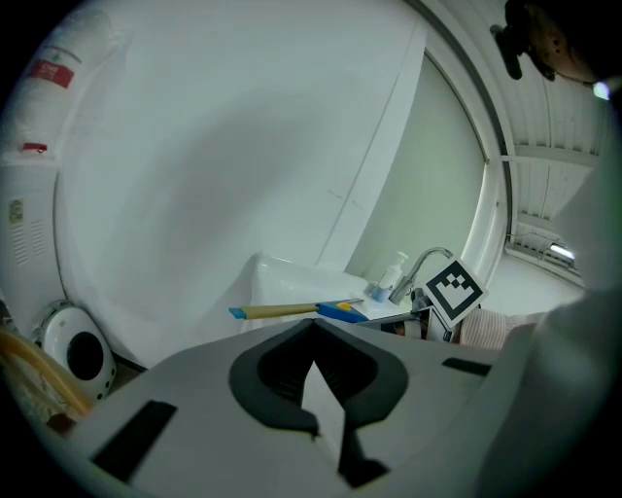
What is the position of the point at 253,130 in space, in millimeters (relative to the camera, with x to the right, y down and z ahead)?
(-118, -246, 244)

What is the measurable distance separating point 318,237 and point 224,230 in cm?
22.0

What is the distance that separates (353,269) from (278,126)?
553 millimetres

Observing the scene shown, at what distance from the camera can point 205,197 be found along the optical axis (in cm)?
25.6

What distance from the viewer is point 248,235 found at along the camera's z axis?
310mm

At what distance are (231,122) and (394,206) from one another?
0.637 meters

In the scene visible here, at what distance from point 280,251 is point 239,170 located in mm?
200

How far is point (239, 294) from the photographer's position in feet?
1.127

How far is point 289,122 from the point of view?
0.258 meters

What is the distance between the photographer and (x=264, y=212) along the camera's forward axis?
0.307 m

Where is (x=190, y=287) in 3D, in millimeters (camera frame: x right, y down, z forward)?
(-295, 93, 295)

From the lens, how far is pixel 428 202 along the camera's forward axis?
646 millimetres

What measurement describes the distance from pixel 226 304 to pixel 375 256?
0.595m

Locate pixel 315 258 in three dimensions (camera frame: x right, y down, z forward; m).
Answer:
(0.013, 0.023, 0.381)

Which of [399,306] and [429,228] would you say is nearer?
[399,306]

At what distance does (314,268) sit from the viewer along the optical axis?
1.179 ft

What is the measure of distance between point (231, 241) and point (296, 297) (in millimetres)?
188

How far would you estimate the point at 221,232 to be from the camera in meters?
0.288

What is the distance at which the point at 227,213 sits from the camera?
28.1 centimetres

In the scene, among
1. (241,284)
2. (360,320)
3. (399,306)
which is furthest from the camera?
(399,306)

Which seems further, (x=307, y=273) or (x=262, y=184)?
(x=307, y=273)

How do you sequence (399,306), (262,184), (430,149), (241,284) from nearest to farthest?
(262,184) → (241,284) → (399,306) → (430,149)

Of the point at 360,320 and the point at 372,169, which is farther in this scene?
the point at 372,169
